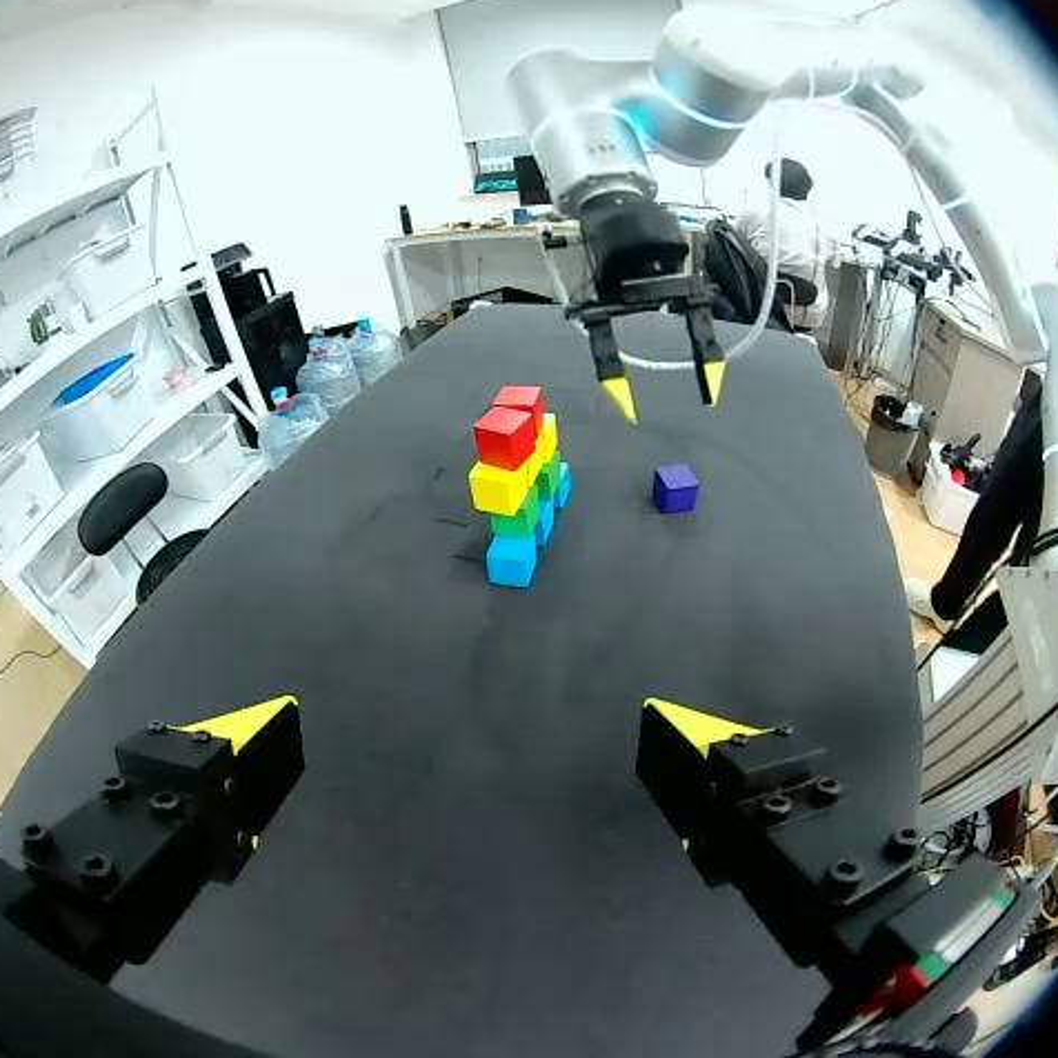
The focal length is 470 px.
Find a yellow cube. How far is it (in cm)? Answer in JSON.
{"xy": [498, 490], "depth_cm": 31.4}
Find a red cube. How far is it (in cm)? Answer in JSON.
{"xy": [503, 434], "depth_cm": 30.0}
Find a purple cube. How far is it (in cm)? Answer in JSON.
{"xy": [676, 485], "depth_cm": 36.8}
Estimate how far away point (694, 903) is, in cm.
17.0
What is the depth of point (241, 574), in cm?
41.8
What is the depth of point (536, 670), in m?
0.302
